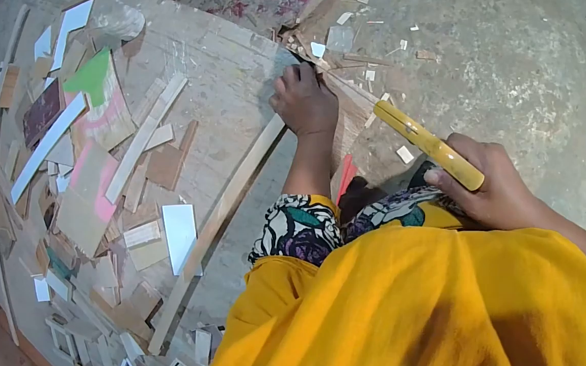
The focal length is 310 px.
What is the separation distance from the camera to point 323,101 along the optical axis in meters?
0.457

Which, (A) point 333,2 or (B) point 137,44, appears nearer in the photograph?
(B) point 137,44

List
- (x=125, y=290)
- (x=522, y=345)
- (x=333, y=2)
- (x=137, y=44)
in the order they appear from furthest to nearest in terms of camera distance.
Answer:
(x=333, y=2) → (x=125, y=290) → (x=137, y=44) → (x=522, y=345)

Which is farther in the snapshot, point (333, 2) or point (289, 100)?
point (333, 2)

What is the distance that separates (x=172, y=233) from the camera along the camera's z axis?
0.564 metres

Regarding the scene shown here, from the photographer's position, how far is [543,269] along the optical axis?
171 mm

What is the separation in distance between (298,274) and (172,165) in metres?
0.357

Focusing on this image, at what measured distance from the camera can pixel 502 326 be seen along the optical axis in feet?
0.512

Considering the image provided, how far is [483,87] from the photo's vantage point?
42.23 inches

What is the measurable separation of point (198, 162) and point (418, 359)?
0.486m

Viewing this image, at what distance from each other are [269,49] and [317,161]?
229 mm

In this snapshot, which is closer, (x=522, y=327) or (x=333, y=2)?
(x=522, y=327)

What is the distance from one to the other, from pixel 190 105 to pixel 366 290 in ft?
1.519

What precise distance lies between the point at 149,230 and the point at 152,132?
185 millimetres

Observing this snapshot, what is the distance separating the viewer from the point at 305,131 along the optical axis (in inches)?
18.44

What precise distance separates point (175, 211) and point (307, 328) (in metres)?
0.427

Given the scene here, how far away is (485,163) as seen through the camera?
0.789 ft

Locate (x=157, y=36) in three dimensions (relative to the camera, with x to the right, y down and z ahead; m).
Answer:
(-0.281, -0.299, 0.540)

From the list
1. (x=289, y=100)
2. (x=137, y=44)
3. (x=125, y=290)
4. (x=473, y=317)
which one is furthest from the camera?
(x=125, y=290)

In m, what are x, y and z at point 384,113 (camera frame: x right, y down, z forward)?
(0.093, -0.075, 0.317)

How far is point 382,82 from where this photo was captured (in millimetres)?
1159

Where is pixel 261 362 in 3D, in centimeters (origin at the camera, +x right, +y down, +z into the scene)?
(-2.6, 12.0, 18.8)

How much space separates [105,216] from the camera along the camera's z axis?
571 millimetres
